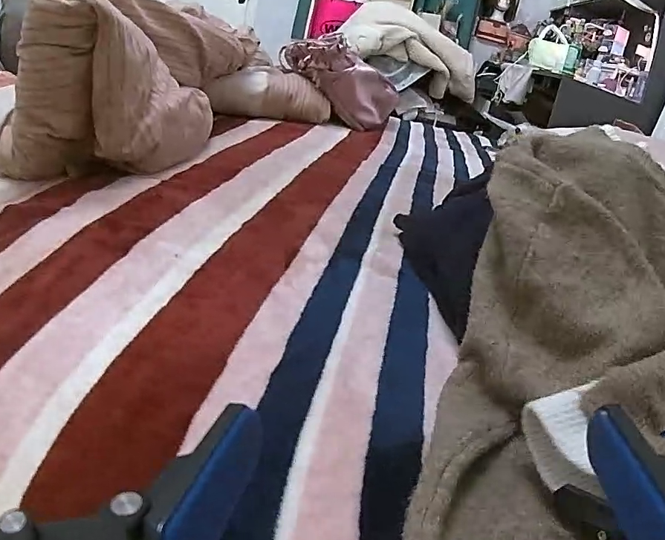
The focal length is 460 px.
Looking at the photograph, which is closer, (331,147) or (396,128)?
(331,147)

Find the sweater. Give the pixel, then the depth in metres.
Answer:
(583,287), 0.278 metres

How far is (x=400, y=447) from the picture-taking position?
10.08 inches

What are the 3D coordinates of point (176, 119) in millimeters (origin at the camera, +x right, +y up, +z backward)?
(-231, 212, -603)

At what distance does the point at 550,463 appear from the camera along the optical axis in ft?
0.66

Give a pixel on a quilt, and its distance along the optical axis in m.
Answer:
[106,78], 0.468 m

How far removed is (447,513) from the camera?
20.0 cm

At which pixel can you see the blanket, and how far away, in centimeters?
(128,287), 35.9 centimeters

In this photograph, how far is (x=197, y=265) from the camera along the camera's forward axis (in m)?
0.41

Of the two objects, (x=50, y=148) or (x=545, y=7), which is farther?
(x=545, y=7)

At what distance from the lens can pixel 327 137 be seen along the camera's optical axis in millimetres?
963

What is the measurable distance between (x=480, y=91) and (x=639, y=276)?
1.99m

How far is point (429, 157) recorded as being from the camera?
0.97 metres

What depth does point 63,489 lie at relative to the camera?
191 mm

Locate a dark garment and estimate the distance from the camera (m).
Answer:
(448, 257), 0.414 m

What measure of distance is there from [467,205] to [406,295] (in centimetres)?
10.9

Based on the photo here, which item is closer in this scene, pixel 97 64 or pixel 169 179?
pixel 97 64

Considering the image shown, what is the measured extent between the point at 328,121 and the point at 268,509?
39.97 inches

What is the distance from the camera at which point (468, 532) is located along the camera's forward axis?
0.19 metres

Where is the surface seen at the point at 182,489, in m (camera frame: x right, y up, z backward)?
(-0.030, -0.040, -0.075)

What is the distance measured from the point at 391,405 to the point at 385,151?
2.404 ft
